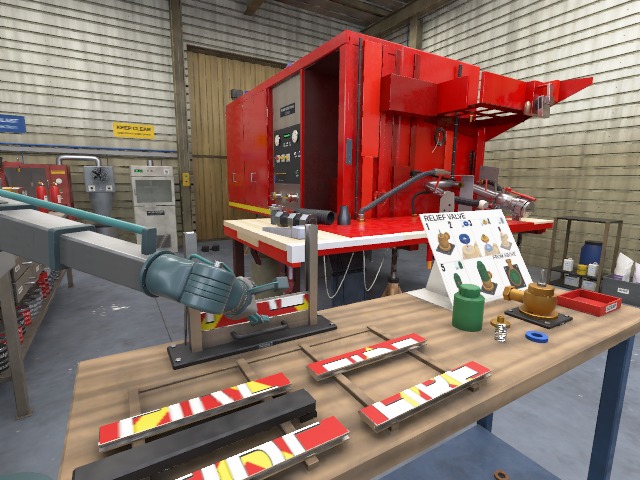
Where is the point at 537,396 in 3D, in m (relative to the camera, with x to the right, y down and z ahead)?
(1.261, 0.908, 2.004)

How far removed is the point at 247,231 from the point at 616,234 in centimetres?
453.2

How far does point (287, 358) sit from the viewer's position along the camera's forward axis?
717 millimetres

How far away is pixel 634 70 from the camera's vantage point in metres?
3.954

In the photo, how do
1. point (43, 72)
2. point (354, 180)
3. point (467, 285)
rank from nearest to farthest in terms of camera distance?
point (467, 285)
point (354, 180)
point (43, 72)

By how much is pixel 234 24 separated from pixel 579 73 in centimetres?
550.8

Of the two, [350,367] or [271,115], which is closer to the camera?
[350,367]

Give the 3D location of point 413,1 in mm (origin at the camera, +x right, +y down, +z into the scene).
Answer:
(1705, -4350, 6303)

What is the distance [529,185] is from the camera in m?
5.048

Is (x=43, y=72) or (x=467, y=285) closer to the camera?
(x=467, y=285)

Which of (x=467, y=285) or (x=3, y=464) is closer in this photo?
(x=467, y=285)

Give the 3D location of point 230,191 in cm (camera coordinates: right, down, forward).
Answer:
(-140.7, -76.3, 543.4)

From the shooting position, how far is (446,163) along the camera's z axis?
335.7 centimetres

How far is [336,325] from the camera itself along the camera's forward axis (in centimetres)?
85.5

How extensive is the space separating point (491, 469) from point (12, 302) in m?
2.237

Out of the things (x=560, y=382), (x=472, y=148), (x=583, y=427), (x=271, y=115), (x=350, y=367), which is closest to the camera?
(x=350, y=367)

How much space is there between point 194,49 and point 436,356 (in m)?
6.978

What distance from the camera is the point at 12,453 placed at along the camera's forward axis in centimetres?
155.6

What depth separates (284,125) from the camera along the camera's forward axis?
3.751 meters

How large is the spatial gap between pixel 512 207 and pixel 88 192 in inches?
218.03

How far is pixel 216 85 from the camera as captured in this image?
21.127 ft

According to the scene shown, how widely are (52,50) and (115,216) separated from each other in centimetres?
253.4

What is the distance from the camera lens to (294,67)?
334.9cm
